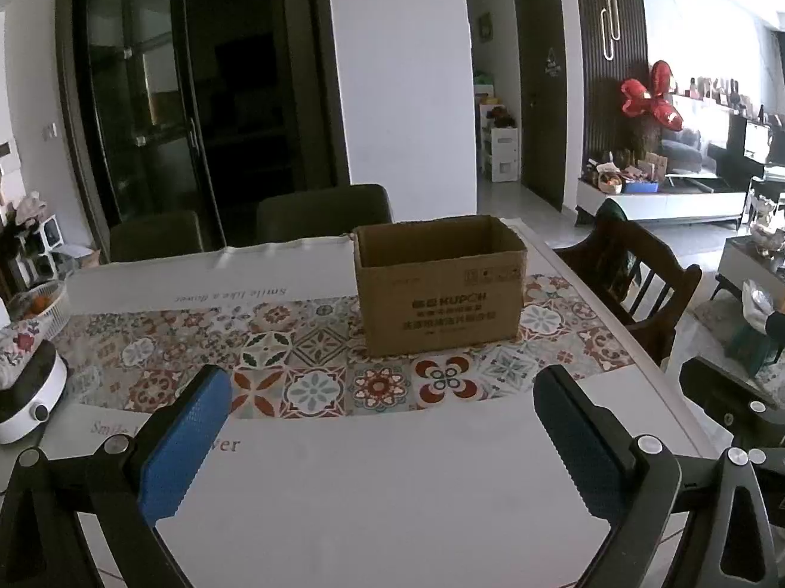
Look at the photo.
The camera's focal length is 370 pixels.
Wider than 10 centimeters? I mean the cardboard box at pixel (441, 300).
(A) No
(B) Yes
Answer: (B) Yes
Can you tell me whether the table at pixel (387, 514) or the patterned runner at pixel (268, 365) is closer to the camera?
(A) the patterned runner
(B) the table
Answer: (B) the table
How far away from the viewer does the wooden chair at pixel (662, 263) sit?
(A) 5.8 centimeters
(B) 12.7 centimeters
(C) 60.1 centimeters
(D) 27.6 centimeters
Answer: (C) 60.1 centimeters
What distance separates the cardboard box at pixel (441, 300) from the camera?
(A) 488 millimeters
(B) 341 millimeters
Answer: (A) 488 millimeters
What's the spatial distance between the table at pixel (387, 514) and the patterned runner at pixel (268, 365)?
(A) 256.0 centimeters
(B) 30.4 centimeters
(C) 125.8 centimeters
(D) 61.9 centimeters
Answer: (B) 30.4 centimeters
